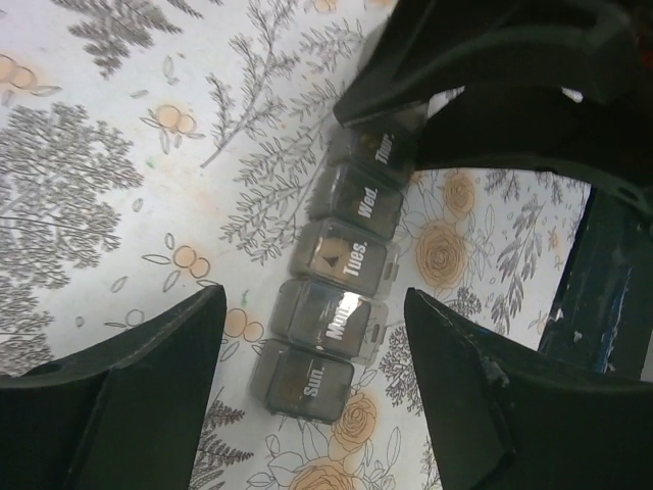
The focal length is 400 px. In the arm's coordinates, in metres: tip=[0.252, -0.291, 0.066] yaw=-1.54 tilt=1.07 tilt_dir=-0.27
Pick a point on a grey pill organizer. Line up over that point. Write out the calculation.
Grey pill organizer: at (328, 319)
Where the gripper would land: (283, 297)
Error right in the picture ≈ 0.017 m
Error up in the picture ≈ -0.010 m
Picture right, in the arm's axes = (cos(yaw), sin(yaw)) = (cos(-1.54), sin(-1.54)) = (0.031, -1.000)
Picture up, in the arm's axes = (-sin(yaw), cos(yaw)) = (1.000, 0.031)
Move = error right × picture right + error up × picture up = 0.017 × (0.031, -1.000) + (-0.010) × (1.000, 0.031) = (-0.009, -0.017) m
Goal = tip + move = (0.252, -0.291) + (-0.009, -0.017) = (0.243, -0.308) m
Length of the move = √((-0.009)² + (-0.017)²) = 0.019 m
Lined up to begin with (within 0.02 m)? 0.019 < 0.02, so yes
